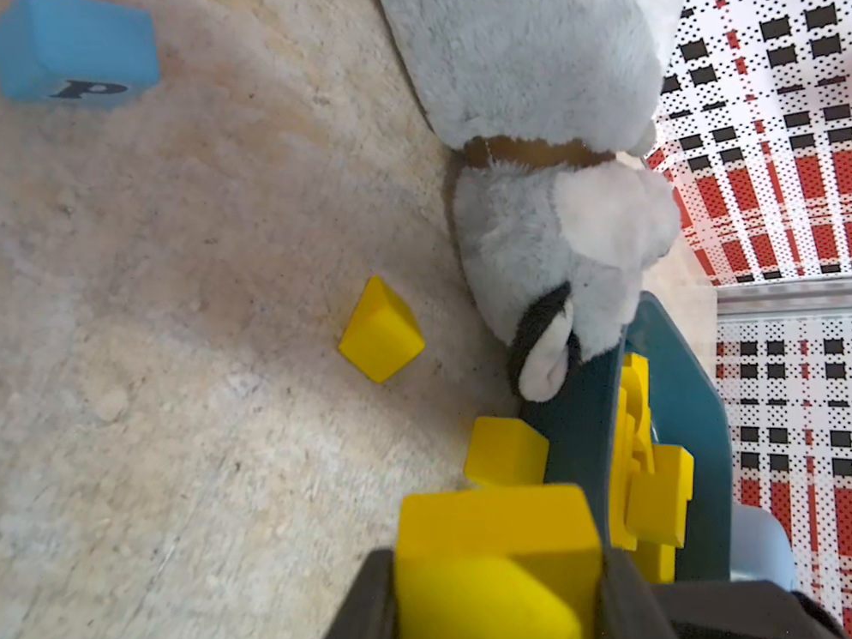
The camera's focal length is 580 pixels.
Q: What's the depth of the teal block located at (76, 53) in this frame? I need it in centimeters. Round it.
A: 14 centimeters
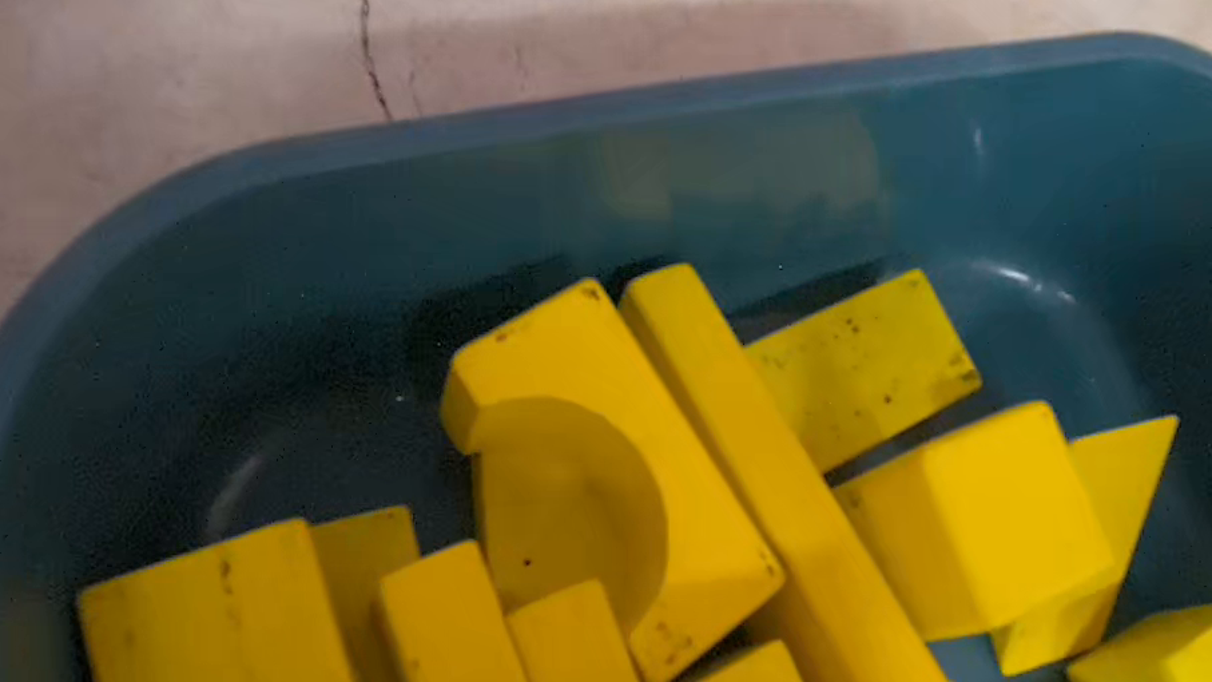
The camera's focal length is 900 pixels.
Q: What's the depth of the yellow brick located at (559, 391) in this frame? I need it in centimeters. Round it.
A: 14 centimeters
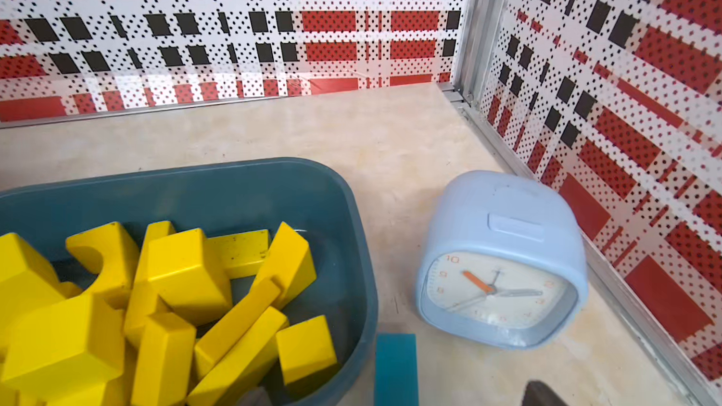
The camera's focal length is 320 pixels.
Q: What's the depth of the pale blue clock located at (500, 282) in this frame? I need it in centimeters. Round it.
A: 19 centimeters
